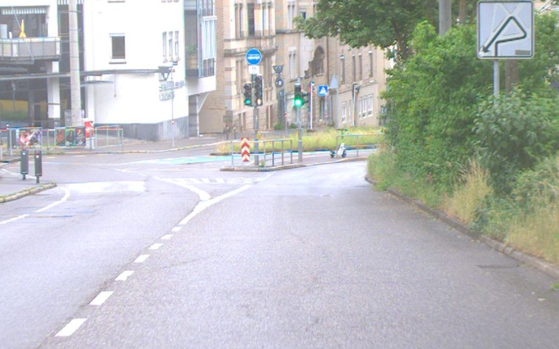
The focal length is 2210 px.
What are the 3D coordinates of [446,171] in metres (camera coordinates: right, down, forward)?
(3.36, -0.05, 44.47)

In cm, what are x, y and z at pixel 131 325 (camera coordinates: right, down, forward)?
(-115, 116, 1715)

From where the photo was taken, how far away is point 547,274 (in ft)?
73.2

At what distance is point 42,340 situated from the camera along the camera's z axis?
52.4 feet

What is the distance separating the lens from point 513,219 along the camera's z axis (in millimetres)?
28192

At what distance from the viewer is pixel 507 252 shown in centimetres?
2665

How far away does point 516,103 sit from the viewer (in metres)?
32.3

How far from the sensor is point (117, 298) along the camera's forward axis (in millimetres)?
20046

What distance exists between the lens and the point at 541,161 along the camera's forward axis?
2960 cm

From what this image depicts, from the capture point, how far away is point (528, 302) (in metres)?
18.9

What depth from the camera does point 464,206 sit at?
3687 centimetres

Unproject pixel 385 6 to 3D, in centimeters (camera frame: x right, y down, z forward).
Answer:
(308, -489, 6454)
